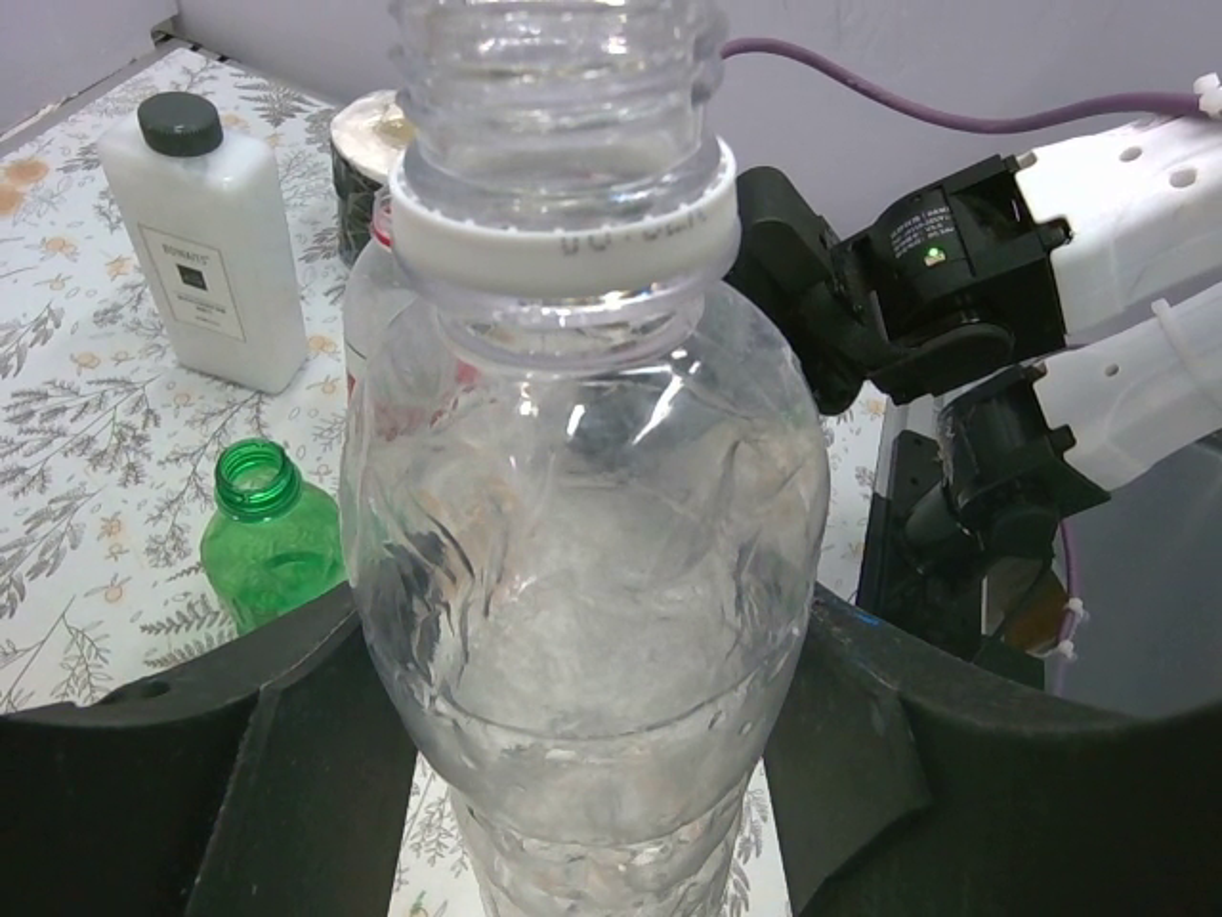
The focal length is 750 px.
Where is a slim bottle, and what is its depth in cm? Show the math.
Location: (270, 549)
Opposite edges: (204, 556), (327, 495)
Size in pixels = √((327 − 204)² + (556 − 495)²) = 137 px
Actual size ≈ 5.4 cm
Distance = focal length × actual size / size in pixels = 750 × 5.4 / 137 = 29.6 cm
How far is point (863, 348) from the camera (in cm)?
31.9
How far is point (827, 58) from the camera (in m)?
0.569
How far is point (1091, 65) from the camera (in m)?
0.523
